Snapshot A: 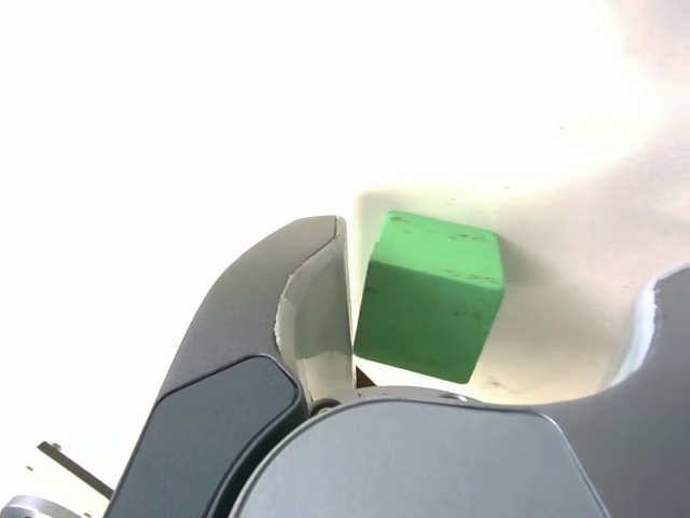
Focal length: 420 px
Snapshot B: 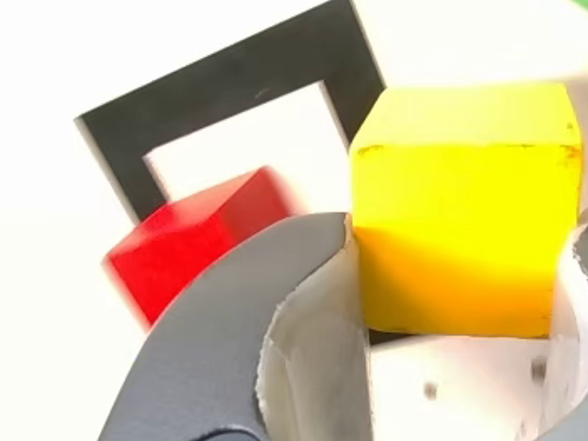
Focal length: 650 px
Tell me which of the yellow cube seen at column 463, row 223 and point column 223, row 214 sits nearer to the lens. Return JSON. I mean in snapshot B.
{"answer": "yellow cube seen at column 463, row 223"}
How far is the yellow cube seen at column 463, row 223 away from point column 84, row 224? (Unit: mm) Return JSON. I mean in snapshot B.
{"answer_mm": 160}
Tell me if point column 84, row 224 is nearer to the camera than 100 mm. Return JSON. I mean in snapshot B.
{"answer": false}
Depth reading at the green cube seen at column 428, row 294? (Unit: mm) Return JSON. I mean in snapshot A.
{"answer_mm": 124}
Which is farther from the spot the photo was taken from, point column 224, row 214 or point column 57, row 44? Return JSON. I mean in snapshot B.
{"answer": "point column 57, row 44"}
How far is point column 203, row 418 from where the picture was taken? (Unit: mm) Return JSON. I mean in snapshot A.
{"answer_mm": 65}
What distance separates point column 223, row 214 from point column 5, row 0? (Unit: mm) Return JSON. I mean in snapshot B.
{"answer_mm": 97}
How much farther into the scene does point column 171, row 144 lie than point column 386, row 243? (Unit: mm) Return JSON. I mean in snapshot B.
{"answer_mm": 98}
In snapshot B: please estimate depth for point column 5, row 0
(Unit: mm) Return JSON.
{"answer_mm": 207}
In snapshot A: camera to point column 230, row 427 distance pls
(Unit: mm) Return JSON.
{"answer_mm": 63}
